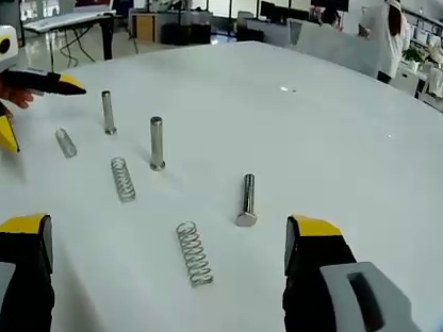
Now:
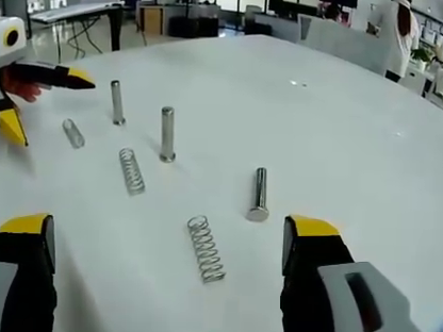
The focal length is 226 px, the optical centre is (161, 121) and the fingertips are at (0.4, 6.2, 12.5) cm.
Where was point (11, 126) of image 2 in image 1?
[3, 132]
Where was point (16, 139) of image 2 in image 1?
[8, 145]
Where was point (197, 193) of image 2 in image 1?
[187, 199]
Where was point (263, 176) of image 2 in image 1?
[251, 182]
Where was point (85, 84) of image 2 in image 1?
[76, 90]
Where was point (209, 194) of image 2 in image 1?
[198, 200]
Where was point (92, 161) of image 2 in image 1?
[84, 169]
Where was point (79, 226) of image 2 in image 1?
[75, 232]
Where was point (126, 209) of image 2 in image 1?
[118, 216]
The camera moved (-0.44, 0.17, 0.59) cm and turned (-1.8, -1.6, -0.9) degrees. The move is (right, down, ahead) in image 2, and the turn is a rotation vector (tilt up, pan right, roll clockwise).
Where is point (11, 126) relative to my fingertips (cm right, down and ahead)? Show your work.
Match in image 1: (3, 132)
Lens distortion: too large to triangulate
Estimated depth ≈ 20.4 cm
Right of the camera ≈ -16.1 cm
Down from the camera ≈ 0.5 cm
From the fingertips = (right, down, depth) − fingertips = (-16.1, 0.5, 20.4) − (0.4, 6.2, 12.5) = (-16.5, -5.7, 7.9) cm
Between the fingers? no
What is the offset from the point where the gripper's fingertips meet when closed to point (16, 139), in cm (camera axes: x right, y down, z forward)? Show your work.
Match in image 1: (8, 145)
Lens distortion: too large to triangulate
Estimated depth ≈ 20.5 cm
Right of the camera ≈ -15.4 cm
Down from the camera ≈ 2.0 cm
From the fingertips = (right, down, depth) − fingertips = (-15.4, 2.0, 20.5) − (0.4, 6.2, 12.5) = (-15.8, -4.2, 8.0) cm
Between the fingers? no
